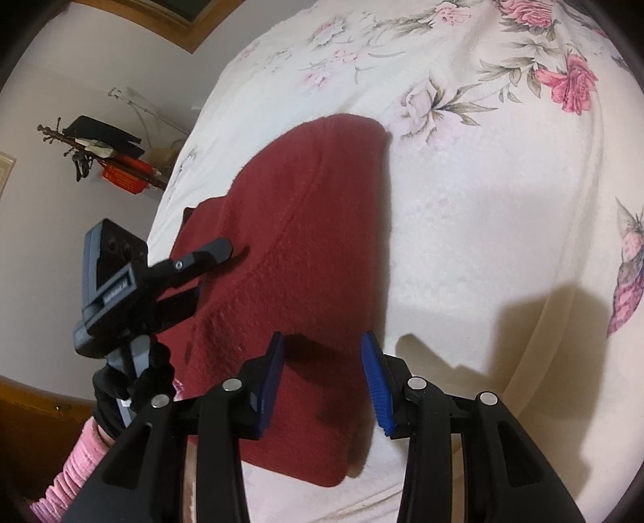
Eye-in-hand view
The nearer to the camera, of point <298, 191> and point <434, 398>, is point <434, 398>.
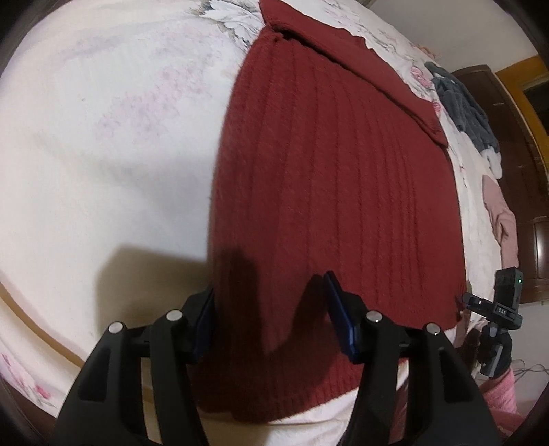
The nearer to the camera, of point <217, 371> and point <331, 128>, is point <217, 371>.
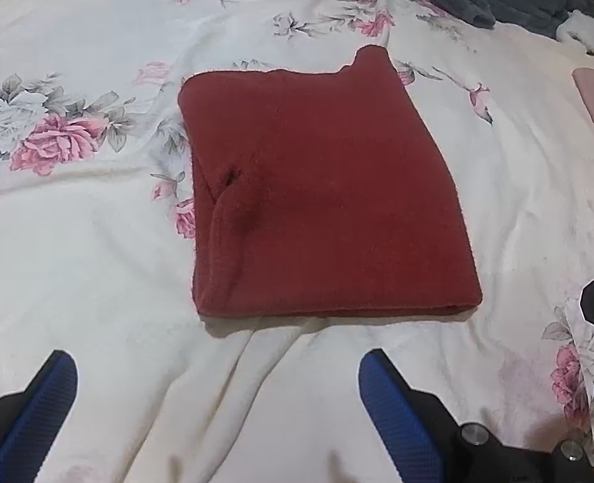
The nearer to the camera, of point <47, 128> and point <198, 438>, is point <198, 438>.
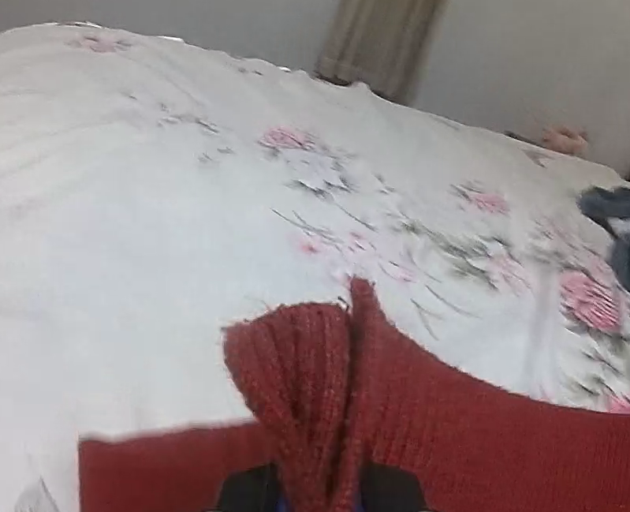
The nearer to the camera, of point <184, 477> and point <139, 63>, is point <184, 477>.
